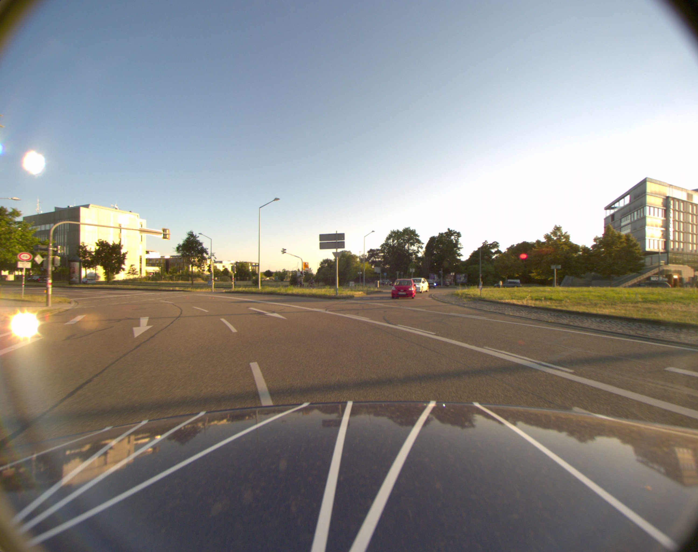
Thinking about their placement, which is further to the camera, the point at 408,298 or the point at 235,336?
the point at 408,298

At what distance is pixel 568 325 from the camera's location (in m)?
7.59

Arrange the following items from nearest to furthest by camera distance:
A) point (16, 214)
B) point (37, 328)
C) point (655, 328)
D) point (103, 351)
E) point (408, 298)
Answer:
point (103, 351) → point (655, 328) → point (37, 328) → point (408, 298) → point (16, 214)

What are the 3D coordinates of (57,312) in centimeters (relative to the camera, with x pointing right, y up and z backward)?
(-1491, -173, -1246)

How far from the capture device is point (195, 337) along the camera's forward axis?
713 cm

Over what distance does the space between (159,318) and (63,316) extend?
19.7ft

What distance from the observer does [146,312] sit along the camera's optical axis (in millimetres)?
13064

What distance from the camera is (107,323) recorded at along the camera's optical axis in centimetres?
986

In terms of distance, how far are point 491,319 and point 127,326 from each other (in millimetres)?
13441

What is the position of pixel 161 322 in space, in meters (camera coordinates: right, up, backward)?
(-7.49, -1.74, -9.71)

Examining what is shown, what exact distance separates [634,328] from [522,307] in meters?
4.05

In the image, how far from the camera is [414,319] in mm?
9238

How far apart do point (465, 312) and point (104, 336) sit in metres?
13.0

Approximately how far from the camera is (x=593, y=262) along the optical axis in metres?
49.4

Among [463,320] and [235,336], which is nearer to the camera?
[235,336]

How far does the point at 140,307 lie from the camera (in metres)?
15.1

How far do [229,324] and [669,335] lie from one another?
42.1 ft

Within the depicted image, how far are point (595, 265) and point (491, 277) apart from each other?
2239 cm

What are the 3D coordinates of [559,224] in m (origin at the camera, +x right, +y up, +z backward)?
(44.75, 11.66, -52.49)

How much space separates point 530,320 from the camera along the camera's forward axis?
8.45 meters

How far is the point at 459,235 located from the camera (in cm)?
6560

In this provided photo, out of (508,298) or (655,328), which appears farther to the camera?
(508,298)

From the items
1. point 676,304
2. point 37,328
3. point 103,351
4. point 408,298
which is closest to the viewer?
point 103,351
